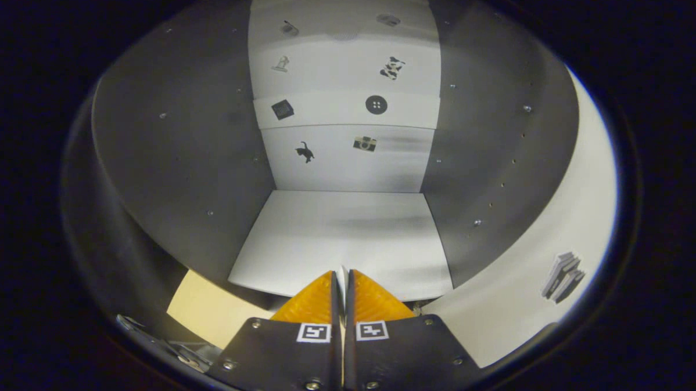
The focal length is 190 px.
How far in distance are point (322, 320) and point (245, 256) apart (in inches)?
10.55

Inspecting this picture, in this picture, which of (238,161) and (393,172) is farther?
(393,172)

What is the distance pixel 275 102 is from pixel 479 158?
1.226 ft

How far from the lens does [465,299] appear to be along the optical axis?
16.4cm

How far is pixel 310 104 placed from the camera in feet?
1.08

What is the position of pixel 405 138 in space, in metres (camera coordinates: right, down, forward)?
(0.120, -0.137, 0.367)

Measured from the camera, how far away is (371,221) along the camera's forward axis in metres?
0.36

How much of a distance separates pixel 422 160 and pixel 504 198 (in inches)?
10.33

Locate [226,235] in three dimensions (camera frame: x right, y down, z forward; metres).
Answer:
(-0.192, 0.072, 0.253)

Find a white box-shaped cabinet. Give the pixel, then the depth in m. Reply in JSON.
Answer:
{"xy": [338, 238], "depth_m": 0.323}

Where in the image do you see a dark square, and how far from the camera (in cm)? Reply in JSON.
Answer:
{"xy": [282, 108], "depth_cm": 33.2}

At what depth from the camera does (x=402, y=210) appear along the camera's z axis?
1.240ft

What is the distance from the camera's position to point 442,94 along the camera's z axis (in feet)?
0.92

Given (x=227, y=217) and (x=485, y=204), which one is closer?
(x=485, y=204)

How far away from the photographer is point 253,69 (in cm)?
26.3

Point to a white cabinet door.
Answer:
[553, 255]

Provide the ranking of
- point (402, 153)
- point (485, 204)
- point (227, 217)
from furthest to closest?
point (402, 153)
point (227, 217)
point (485, 204)

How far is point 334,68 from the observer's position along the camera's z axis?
27.6 cm

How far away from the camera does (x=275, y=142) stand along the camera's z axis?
38.1cm

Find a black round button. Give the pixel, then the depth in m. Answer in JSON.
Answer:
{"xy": [376, 104], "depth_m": 0.325}

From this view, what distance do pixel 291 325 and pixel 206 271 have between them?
8.65 inches
